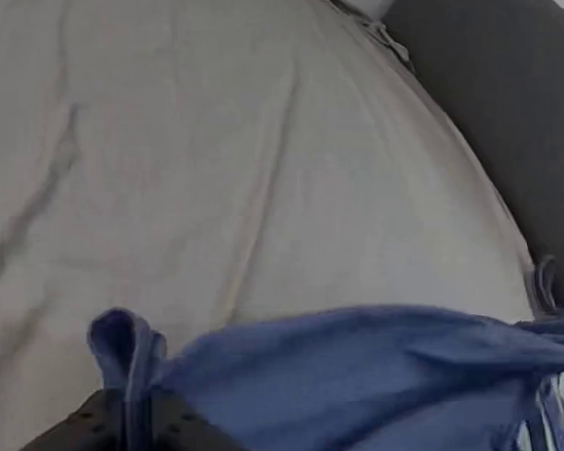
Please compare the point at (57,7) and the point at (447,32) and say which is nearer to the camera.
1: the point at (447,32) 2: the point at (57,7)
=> 2
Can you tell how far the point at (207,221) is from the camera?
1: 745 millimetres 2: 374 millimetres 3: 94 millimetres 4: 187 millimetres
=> 2
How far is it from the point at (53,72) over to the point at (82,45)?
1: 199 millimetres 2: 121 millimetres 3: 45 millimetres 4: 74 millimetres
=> 4
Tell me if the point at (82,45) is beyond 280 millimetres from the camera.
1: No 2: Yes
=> 2
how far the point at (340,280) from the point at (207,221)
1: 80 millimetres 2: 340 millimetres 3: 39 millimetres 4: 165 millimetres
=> 4
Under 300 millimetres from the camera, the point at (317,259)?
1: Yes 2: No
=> 2
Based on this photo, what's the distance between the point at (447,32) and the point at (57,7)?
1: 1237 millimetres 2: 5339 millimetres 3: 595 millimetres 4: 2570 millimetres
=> 1
